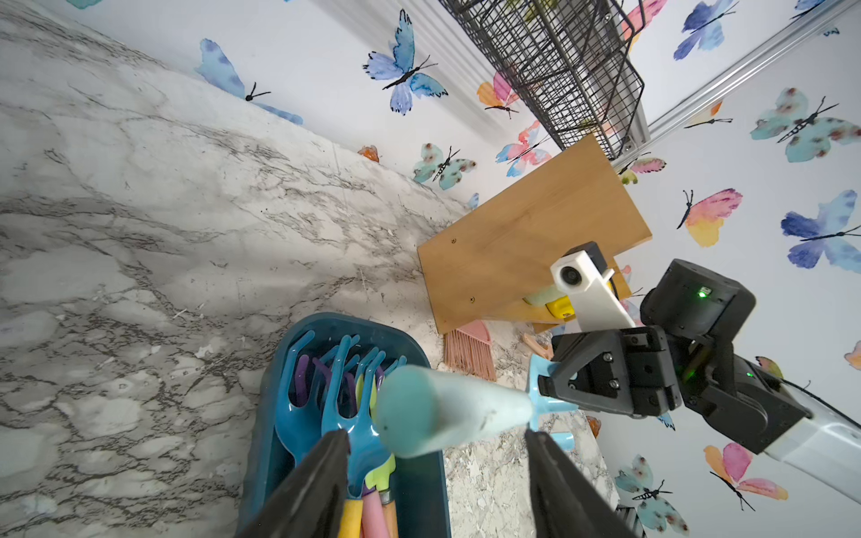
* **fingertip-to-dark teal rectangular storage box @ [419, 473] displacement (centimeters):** 1.4 left, then 21.2 down, then 12.1 forward
